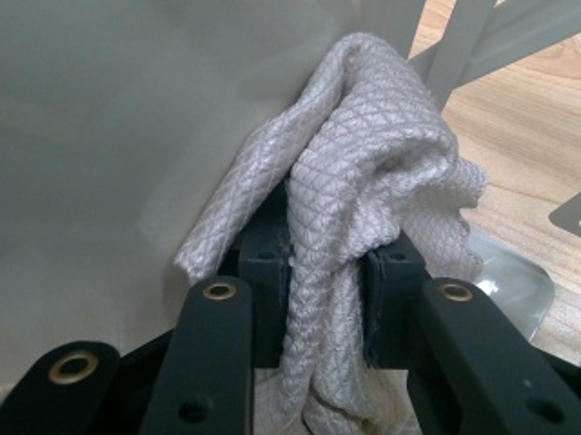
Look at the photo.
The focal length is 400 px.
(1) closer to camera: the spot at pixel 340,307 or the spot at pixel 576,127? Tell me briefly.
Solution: the spot at pixel 340,307
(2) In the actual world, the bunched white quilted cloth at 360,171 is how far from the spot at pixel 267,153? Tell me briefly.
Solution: Estimated: 19 millimetres.
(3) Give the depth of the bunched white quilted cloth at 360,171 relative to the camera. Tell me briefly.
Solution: 80 millimetres.
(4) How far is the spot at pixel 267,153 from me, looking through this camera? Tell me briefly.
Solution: Roughly 81 millimetres from the viewpoint.
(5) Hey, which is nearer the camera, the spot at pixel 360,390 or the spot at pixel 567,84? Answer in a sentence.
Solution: The spot at pixel 360,390 is nearer the lens.
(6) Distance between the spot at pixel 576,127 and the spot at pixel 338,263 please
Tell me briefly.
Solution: Approximately 145 millimetres.
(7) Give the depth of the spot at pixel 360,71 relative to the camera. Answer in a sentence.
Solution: The spot at pixel 360,71 sits about 85 millimetres away.
